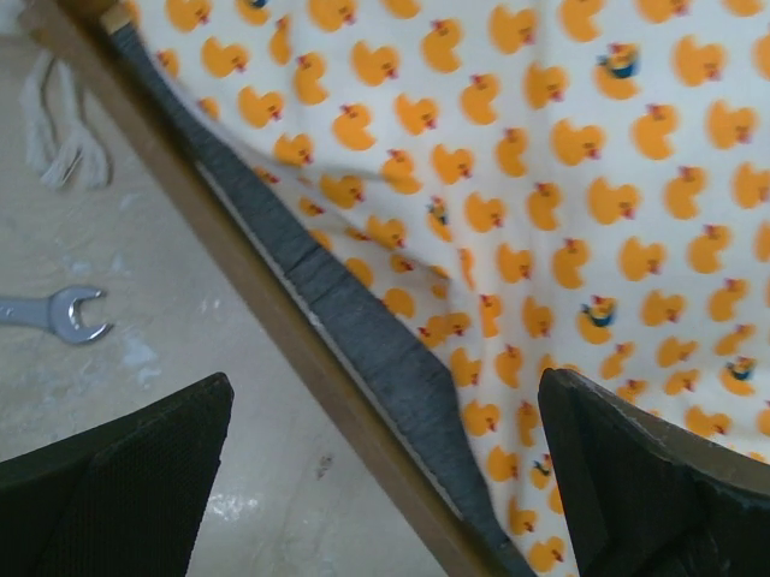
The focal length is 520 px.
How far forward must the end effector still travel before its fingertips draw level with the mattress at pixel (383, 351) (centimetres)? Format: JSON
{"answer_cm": 5.2}

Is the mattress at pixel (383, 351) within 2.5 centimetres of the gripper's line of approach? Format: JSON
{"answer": false}

